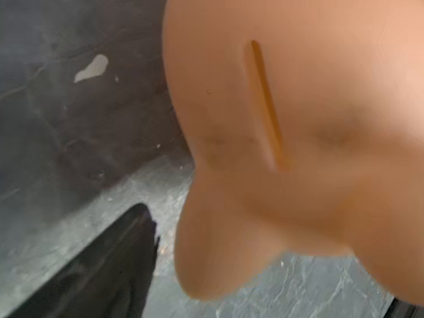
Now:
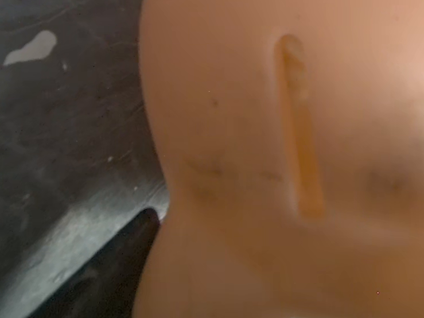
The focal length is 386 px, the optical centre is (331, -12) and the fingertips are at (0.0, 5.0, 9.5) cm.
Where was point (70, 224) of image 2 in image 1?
[135, 195]
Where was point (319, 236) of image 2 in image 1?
[293, 182]
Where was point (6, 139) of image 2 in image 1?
[82, 135]
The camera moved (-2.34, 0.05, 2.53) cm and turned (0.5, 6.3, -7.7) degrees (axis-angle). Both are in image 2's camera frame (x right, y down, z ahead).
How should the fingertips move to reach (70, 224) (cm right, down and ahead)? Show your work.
Match in image 1: (135, 195)
Lens distortion: small, but non-square pixels can throw off triangulation
Depth by eye: about 10.0 cm
Right of the camera: about -6.8 cm
Down from the camera: about 5.7 cm
From the fingertips = (right, down, depth) - fingertips = (-6.8, 5.7, 10.0) - (0.0, 5.0, 9.5) = (-6.8, 0.7, 0.5) cm
Is that point where the fingertips would close? no
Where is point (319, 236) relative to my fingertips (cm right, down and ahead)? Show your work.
Match in image 1: (293, 182)
Lens distortion: small
Without the rotation = (293, 182) rotated by (-0.5, -6.3, 7.7) degrees = (223, 180)
Disparity in x = 223 - 319 = -96 px
Pixels from centre = 223 - 331 = -108 px
Depth = (focal length * move right - pixels from centre * move ahead) / disparity = (386 * (-2.34) - (-108) * 2.53) / (-96) = (-903.24 - (-273.24)) / (-96) = -630 / (-96) = 6.6 cm
Right of the camera: about -0.2 cm
Down from the camera: about 4.0 cm
From the fingertips = (right, down, depth) - fingertips = (-0.2, 4.0, 6.6) - (0.0, 5.0, 9.5) = (-0.2, -1.0, -2.9) cm
Is that point where the fingertips would close? no
